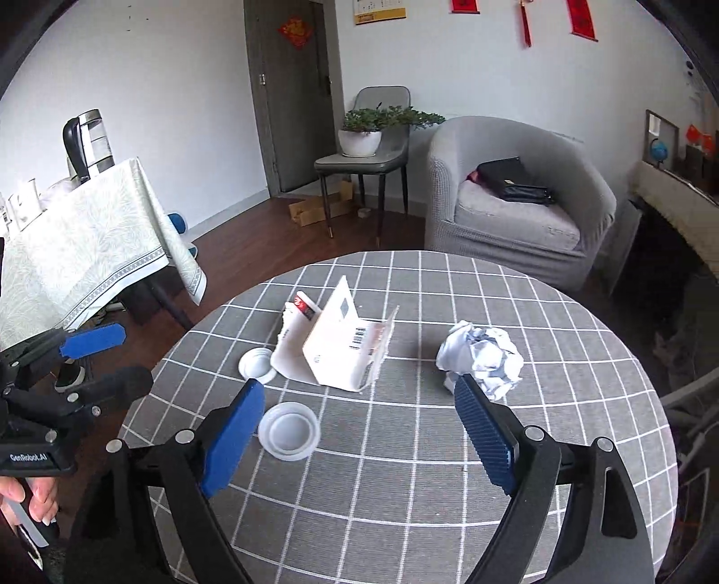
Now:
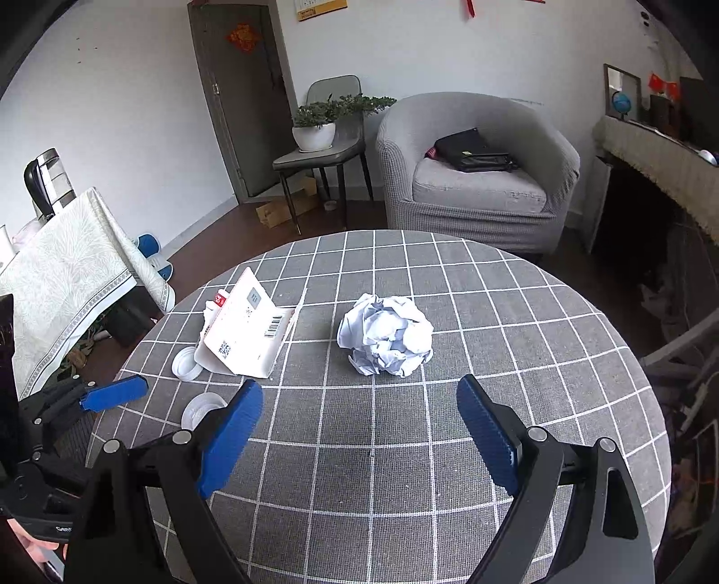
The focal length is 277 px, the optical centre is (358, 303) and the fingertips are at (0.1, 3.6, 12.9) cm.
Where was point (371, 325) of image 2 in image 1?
[479, 353]
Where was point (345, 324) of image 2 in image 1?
[446, 347]
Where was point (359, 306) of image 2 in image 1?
[457, 331]
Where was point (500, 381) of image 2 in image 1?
[564, 410]
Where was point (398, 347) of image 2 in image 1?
[498, 374]
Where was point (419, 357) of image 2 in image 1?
[510, 384]
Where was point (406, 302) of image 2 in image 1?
[503, 333]
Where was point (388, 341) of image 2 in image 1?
[493, 368]
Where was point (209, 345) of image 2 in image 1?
[306, 354]
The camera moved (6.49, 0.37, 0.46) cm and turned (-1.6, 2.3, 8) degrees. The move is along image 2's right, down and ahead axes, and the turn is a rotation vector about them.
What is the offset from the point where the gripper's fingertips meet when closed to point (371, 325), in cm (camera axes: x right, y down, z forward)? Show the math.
Same point in image 1: (479, 353)
Lens distortion: too large to triangulate
Depth ≈ 15.9 cm
Right of the camera = (x - centre x) * depth / focal length = (371 - 358) * 15.9 / 277 = 0.7 cm
Down from the camera = (y - centre y) * depth / focal length = (325 - 303) * 15.9 / 277 = 1.3 cm
From the fingertips = (right, down, depth) - fingertips = (0.7, 1.3, 15.9) - (0.1, 3.6, 12.9) = (0.6, -2.3, 3.0) cm
Between the fingers? no
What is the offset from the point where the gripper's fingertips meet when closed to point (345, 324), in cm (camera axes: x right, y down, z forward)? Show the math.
Same point in image 1: (446, 347)
Lens distortion: small
Without the rotation = (446, 347) rotated by (1.6, -2.3, -8) degrees = (438, 327)
Parallax in x = 438 - 345 = 93 px
Pixels from centre = 438 - 358 = 80 px
Depth = (focal length * move right - pixels from centre * move ahead) / parallax = (277 * 6.49 - 80 * 0.46) / 93 = (1797.73 - 36.8) / 93 = 1760.93 / 93 = 18.9 cm
Right of the camera = (x - centre x) * depth / focal length = (345 - 358) * 18.9 / 277 = -0.9 cm
Down from the camera = (y - centre y) * depth / focal length = (324 - 303) * 18.9 / 277 = 1.4 cm
From the fingertips = (right, down, depth) - fingertips = (-0.9, 1.4, 18.9) - (0.1, 3.6, 12.9) = (-1.0, -2.2, 6.0) cm
Between the fingers? no
